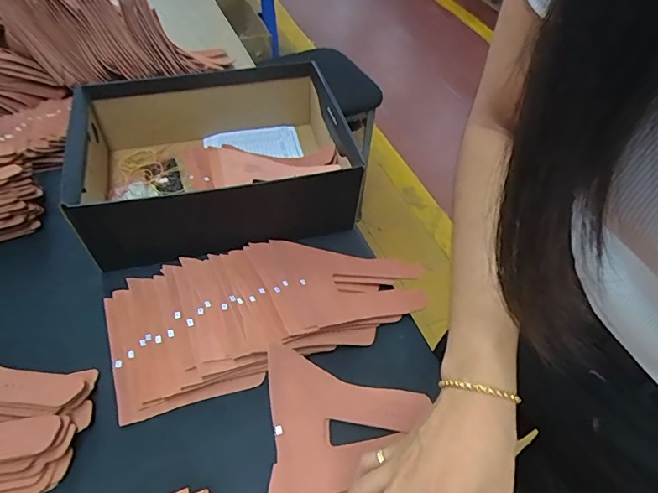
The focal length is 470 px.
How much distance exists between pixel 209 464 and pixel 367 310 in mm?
228

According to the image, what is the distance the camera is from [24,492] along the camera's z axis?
1.328 ft

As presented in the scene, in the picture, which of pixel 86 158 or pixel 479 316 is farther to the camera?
pixel 86 158

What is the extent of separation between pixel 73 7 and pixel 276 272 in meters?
0.651

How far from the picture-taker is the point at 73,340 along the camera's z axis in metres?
0.551

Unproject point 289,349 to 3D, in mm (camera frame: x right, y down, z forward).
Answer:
(-42, 107, 489)

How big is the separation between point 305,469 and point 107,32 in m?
0.792

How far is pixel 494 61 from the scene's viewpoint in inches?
13.22

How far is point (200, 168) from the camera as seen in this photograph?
0.651 metres

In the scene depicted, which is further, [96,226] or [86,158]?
[86,158]

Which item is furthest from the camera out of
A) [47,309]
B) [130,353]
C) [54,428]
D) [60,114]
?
[60,114]

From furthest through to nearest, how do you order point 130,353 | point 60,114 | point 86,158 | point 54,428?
1. point 60,114
2. point 86,158
3. point 130,353
4. point 54,428

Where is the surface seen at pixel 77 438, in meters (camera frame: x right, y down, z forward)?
(-0.235, 0.180, 0.437)

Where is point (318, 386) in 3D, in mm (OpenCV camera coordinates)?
(-11, 145, 486)

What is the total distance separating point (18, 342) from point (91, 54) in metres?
0.503

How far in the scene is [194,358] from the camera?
47.8cm

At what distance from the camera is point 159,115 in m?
0.697

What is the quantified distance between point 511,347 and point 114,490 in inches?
14.18

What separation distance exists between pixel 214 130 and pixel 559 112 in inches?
25.89

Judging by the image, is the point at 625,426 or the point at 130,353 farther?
the point at 130,353

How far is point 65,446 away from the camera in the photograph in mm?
421

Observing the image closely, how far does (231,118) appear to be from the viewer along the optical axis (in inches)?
28.86

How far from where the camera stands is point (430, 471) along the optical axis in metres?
0.298
